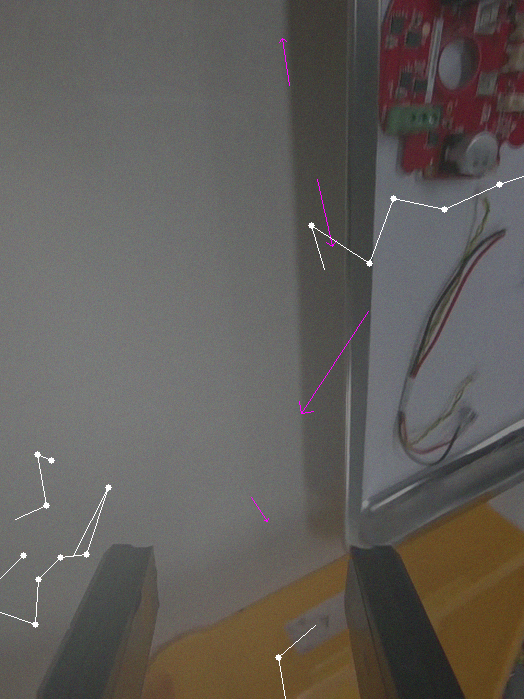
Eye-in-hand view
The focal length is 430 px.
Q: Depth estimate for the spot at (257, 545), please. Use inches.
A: 10.6in
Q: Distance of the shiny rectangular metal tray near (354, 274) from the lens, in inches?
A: 7.1in
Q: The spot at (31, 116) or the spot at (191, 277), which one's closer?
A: The spot at (31, 116)
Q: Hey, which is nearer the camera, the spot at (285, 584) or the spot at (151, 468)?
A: The spot at (151, 468)
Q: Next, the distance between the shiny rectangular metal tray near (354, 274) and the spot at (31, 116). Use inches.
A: 5.0in
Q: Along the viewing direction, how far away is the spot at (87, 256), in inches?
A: 6.1in
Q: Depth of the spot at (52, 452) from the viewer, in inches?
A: 7.1in
